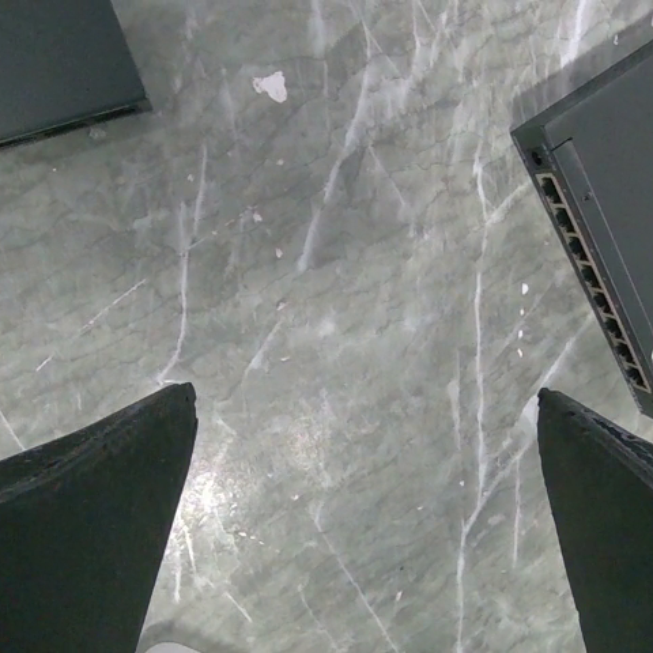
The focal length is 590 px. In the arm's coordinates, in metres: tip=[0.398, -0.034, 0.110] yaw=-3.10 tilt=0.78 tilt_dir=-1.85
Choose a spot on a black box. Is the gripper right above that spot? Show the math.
Black box: pixel (648, 159)
Spot straight below the gripper: (303, 337)
Gap right in the picture ~ 0.139 m
Gap up in the picture ~ 0.075 m
Picture right, in the arm's axes = (cos(yaw), sin(yaw)) = (cos(-3.10), sin(-3.10)) = (-0.999, -0.042)
Picture up, in the arm's axes = (-sin(yaw), cos(yaw)) = (0.042, -0.999)
Move = gap right * picture right + gap up * picture up = 0.139 * (-0.999, -0.042) + 0.075 * (0.042, -0.999) = (-0.136, -0.081) m
New position = tip + move = (0.398, -0.034) + (-0.136, -0.081) = (0.262, -0.115) m
Distance to move = sqrt((-0.136)**2 + (-0.081)**2) = 0.158 m
Lined up (within 0.02 m)? 0.158 >= 0.02, so no
